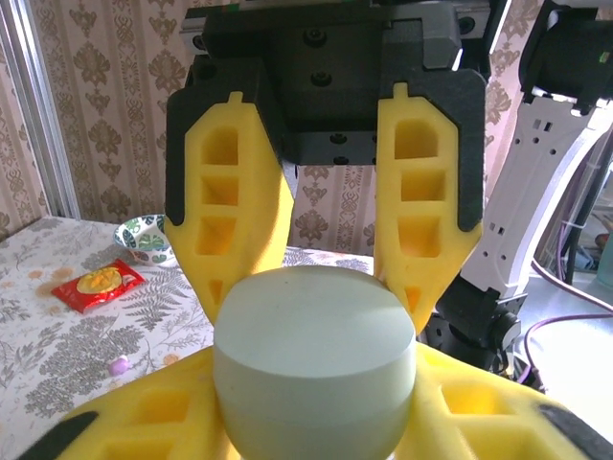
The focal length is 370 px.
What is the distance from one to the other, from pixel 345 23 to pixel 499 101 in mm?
630

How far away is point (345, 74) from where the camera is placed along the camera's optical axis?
0.113m

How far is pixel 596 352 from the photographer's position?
0.545 metres

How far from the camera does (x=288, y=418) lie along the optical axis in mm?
60

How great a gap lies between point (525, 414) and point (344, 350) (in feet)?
0.100

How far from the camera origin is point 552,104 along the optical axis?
32.8 cm

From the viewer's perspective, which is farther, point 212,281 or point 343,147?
point 343,147

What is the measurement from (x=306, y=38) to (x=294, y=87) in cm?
1.7

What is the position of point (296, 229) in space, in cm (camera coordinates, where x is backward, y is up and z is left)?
(-77.6, 0.2, 2.8)

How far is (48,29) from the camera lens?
65.0cm

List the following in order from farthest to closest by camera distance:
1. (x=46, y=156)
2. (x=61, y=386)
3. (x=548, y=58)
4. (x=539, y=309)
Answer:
(x=46, y=156)
(x=539, y=309)
(x=61, y=386)
(x=548, y=58)

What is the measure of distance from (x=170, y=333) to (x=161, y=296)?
82 mm

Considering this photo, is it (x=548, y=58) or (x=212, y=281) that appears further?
(x=548, y=58)

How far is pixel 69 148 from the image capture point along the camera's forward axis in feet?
2.463

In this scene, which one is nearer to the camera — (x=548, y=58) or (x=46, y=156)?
(x=548, y=58)

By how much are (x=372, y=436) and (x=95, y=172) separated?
2.805 feet

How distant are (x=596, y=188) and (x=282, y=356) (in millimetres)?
729

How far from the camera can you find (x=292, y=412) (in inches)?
2.37

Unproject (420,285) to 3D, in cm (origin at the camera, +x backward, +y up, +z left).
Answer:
(-8.9, -1.3, -2.6)

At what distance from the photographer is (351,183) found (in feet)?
2.345

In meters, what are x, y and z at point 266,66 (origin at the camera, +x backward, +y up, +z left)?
(-0.112, 0.050, 0.013)

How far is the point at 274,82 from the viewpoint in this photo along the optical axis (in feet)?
0.385

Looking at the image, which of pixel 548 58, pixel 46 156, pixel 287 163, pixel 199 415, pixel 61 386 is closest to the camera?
pixel 199 415
